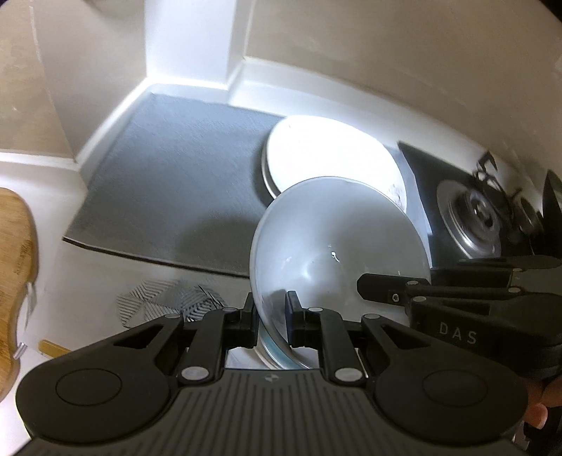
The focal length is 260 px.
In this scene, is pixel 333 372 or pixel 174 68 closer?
pixel 333 372

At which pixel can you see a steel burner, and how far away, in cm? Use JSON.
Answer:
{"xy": [470, 214], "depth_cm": 37.9}

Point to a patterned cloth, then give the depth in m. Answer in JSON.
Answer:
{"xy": [169, 298], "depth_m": 0.253}

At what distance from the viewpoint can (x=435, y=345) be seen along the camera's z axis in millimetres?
64

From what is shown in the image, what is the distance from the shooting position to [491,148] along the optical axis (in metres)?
0.529

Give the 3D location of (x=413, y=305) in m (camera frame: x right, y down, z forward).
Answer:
(0.069, 0.035, 0.113)

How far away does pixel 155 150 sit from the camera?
34.6 centimetres

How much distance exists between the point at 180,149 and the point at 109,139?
0.112 meters

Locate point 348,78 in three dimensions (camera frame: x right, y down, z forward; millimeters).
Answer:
(162, -340, 477)

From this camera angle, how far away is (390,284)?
0.150 metres

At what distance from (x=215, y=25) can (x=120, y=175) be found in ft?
0.870

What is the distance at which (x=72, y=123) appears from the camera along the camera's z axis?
22.3 centimetres

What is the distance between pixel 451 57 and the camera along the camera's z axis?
36.5cm

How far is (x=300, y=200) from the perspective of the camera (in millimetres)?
149

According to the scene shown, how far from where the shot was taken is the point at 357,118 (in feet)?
1.663

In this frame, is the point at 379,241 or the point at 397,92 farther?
the point at 397,92

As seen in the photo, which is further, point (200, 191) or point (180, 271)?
point (200, 191)

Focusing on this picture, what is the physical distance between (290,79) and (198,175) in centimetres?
32.3

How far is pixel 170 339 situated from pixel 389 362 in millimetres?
68
